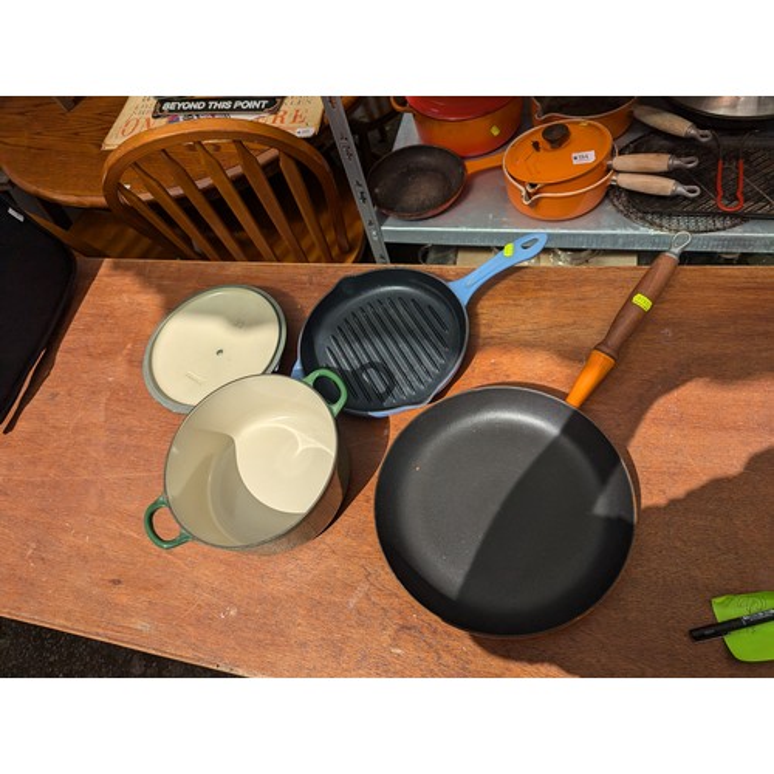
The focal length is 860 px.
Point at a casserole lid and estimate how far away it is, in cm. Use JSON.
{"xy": [212, 344], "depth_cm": 114.8}
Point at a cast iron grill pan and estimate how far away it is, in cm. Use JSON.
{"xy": [387, 338], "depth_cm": 110.7}
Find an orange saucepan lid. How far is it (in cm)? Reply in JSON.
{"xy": [559, 152], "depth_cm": 133.6}
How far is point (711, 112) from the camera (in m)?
1.333
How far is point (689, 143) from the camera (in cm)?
137.8
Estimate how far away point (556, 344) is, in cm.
108.0
